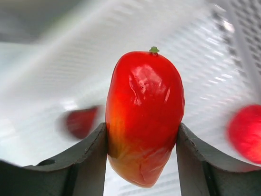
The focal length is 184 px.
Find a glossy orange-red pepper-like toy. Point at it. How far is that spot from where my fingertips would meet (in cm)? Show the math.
Where the fingertips would meet: at (142, 126), depth ≈ 14.9 cm
Glossy orange-red pepper-like toy: at (144, 105), depth ≈ 11.2 cm
Ahead = object depth − fingertip depth = 11.2 − 14.9 = -3.7 cm
Right of the fingertips ≈ 0.1 cm
Down from the fingertips ≈ -1.7 cm
Straight-line distance = √(ahead² + right² + down²) = √((-3.7)² + 0.1² + (-1.7)²) = 4.1 cm
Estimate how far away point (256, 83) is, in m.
0.222
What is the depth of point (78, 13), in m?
0.259
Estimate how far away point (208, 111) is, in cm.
25.3
